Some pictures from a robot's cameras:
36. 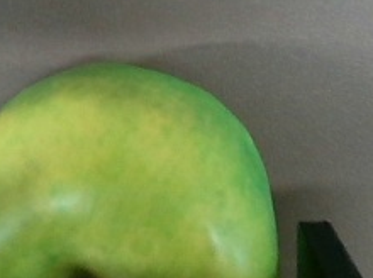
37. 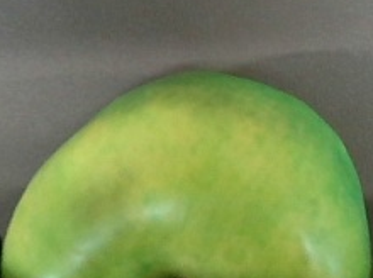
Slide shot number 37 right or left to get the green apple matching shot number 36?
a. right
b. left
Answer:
b. left
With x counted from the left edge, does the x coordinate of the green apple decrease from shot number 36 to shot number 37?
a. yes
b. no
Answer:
b. no
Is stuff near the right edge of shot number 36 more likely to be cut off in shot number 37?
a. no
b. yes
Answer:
b. yes
